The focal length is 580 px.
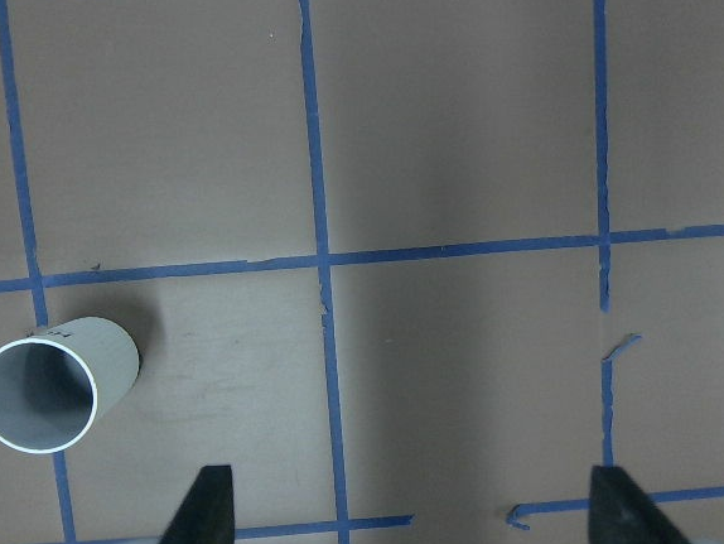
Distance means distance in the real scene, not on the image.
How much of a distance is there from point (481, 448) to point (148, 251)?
33.2 centimetres

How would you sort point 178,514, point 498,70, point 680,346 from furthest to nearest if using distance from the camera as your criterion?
1. point 680,346
2. point 498,70
3. point 178,514

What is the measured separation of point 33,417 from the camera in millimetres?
431

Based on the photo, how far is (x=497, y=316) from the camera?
50.2 centimetres

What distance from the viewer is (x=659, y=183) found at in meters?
0.493

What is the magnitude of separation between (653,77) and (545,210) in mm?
140

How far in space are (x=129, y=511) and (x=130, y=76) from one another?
0.370m

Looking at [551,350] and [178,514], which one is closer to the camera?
[178,514]

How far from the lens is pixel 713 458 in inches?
20.63

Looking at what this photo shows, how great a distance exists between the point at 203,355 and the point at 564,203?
0.331 metres

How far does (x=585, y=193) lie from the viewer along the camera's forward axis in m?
0.492

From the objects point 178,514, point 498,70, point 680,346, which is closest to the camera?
point 178,514

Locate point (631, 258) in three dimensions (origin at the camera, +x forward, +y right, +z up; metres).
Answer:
(0.500, 0.230, 0.012)

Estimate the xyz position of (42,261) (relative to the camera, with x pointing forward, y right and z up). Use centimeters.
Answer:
(48.4, -26.5, 0.8)

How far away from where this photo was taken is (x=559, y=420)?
1.689 feet

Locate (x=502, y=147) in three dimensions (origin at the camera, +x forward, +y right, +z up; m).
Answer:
(0.485, 0.117, 0.104)

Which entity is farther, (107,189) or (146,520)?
(146,520)

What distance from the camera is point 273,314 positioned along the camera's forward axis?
1.626ft

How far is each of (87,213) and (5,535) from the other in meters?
0.294

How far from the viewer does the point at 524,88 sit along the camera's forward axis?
0.480 metres

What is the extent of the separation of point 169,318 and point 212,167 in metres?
0.132

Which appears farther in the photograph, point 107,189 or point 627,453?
point 627,453

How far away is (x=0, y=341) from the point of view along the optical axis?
49.1 centimetres
